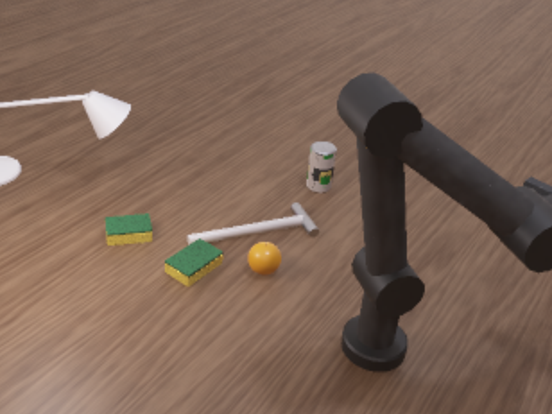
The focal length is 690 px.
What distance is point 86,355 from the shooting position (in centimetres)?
128.2

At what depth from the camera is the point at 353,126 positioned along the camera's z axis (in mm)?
1027

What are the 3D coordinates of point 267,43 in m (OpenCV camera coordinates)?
(-0.031, -0.635, 2.640)

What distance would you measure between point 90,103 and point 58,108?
50.3cm

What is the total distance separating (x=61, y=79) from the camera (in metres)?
2.247

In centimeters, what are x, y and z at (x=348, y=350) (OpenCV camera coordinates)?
(13.5, 26.6, 131.8)

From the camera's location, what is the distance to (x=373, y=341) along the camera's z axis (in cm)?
130.1

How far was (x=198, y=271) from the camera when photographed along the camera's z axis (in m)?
1.464

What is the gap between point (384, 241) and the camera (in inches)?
45.58

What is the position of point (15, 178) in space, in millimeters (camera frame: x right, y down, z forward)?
(-671, -74, 1733)

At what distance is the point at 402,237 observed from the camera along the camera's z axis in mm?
1167

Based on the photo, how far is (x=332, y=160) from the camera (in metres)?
1.747

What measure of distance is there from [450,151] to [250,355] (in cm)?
55.3

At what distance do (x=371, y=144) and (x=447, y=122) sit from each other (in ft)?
4.109

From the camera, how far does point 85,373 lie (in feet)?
4.093
